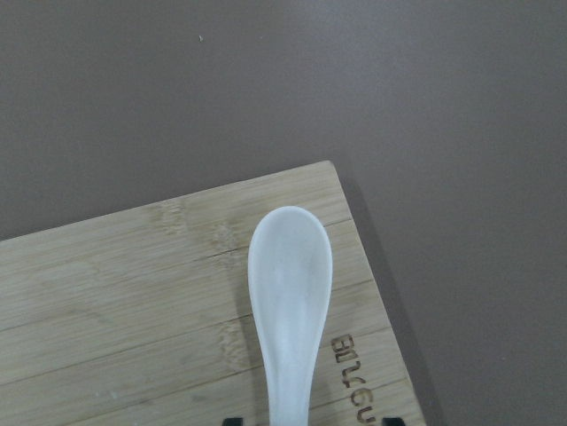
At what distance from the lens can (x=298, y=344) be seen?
169 millimetres

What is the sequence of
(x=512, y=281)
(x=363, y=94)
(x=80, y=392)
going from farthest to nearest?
(x=363, y=94), (x=512, y=281), (x=80, y=392)

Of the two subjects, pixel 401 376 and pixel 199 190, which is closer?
pixel 401 376

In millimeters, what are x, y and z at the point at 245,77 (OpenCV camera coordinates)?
(-22, -80, 238)

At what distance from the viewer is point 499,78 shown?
0.813 ft

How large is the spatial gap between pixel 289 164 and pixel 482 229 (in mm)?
108

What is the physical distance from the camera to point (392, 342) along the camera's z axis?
0.611ft

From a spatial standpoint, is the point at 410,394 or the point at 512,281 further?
the point at 512,281

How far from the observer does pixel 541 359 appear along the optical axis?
0.658 ft

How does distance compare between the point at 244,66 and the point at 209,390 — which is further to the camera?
the point at 244,66

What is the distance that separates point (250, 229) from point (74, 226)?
0.269ft

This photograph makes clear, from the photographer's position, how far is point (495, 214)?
22.2cm

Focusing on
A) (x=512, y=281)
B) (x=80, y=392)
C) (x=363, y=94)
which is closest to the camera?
(x=80, y=392)

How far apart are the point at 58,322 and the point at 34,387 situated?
2.7 centimetres

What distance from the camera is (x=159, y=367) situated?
17.7 cm

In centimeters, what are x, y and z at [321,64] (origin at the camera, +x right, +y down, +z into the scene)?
(2.2, -8.9, 24.4)

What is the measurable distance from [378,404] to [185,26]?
0.752 ft

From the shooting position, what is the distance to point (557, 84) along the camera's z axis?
24.9 centimetres

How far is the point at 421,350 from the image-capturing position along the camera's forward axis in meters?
0.199

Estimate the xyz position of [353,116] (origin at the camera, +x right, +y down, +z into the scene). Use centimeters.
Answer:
(3.9, -5.6, 23.5)

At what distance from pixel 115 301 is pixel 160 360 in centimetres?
3.3

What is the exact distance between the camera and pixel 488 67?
25.0cm

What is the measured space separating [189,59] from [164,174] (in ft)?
0.238
